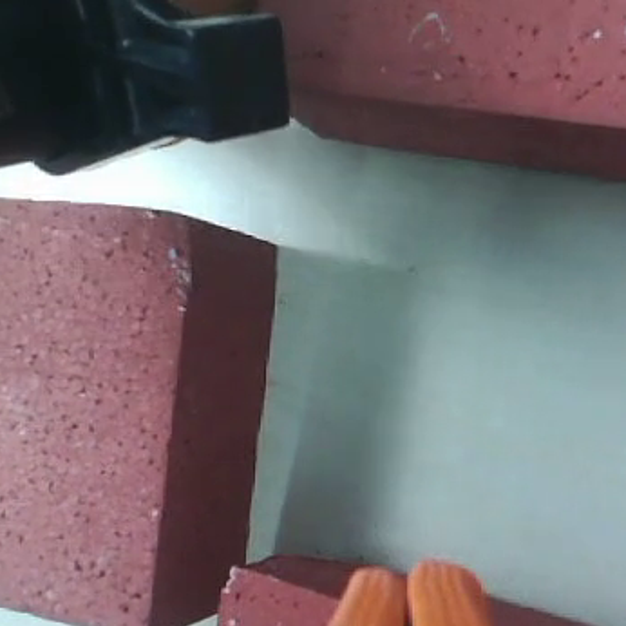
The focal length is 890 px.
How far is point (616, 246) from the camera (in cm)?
24.8
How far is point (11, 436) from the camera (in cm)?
26.0
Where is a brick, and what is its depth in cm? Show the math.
Location: (49, 424)
Edge pixels: (29, 610), (60, 206)
Span in the image = sqrt((60 - 29)**2 + (610 - 206)**2) = 405 px
Physical span ~ 11.5 cm
Distance = focal length * physical span / span in the image = 890 * 11.5 / 405 = 25.3 cm
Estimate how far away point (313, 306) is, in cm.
28.2
